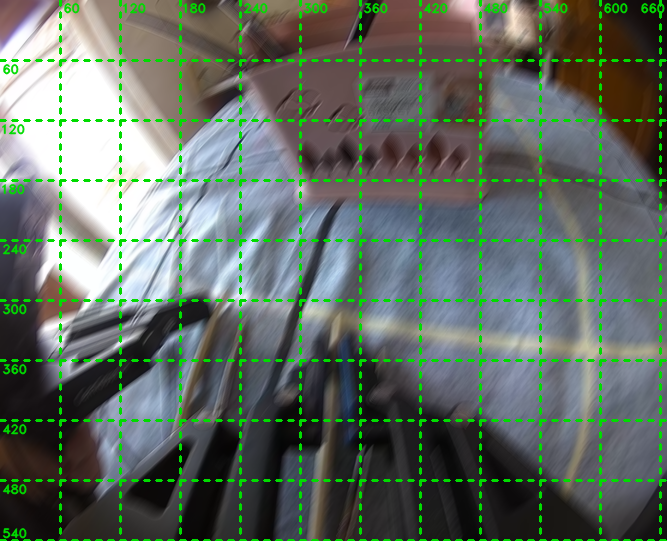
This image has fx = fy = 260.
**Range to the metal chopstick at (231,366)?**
around 13.8 cm

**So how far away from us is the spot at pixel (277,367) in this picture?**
around 13.1 cm

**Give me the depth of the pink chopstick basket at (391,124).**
around 12.3 cm

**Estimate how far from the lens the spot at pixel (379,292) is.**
around 13.7 cm

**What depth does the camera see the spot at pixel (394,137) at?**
around 13.1 cm

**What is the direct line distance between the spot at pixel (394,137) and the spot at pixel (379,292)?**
around 9.1 cm

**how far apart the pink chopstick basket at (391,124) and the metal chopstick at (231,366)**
around 16.8 cm

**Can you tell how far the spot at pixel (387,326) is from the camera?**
around 12.7 cm

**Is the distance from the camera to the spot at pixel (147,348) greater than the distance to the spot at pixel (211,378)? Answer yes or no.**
no

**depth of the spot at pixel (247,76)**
around 10.6 cm

